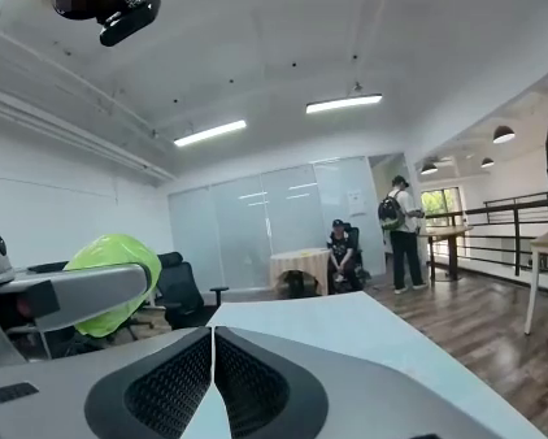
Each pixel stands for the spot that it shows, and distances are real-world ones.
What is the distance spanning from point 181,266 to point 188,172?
2628 millimetres

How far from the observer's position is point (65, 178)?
1726 millimetres

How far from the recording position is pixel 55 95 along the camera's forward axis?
4.411 feet

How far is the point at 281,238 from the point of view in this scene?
3729mm

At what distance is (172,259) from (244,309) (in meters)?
1.315

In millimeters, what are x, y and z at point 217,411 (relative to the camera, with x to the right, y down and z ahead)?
(-107, 471, 347)

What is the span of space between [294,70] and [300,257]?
2.916 meters

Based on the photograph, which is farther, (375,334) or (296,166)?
(296,166)

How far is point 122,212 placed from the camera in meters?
2.683

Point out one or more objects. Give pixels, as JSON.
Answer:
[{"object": "cabbage", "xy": [118, 251]}]

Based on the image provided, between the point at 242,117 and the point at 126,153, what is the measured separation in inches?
88.94

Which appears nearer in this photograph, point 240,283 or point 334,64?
point 334,64

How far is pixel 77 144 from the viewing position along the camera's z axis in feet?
5.522

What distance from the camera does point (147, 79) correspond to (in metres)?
2.157

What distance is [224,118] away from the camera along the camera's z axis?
136.90 inches

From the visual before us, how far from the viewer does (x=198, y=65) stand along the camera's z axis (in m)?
2.277

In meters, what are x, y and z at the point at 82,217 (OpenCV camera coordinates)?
(-2.652, -0.064, 1.928)
